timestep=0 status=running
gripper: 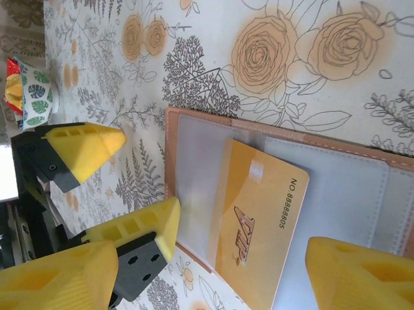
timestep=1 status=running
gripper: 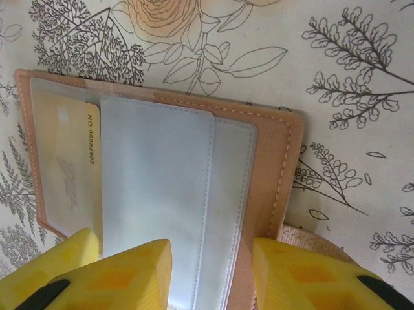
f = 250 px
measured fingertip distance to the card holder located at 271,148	1.7 in
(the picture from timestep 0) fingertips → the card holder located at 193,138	3.8 in
